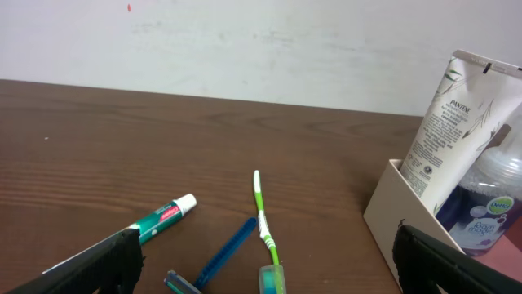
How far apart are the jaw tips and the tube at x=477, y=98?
8.9 in.
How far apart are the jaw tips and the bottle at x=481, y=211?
11.1 in.
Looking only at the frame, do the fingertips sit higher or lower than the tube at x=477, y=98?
Lower.
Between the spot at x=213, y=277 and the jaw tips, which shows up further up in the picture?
The jaw tips.
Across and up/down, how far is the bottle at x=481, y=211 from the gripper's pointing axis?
Right: 8.7 in, down: 4.0 in.
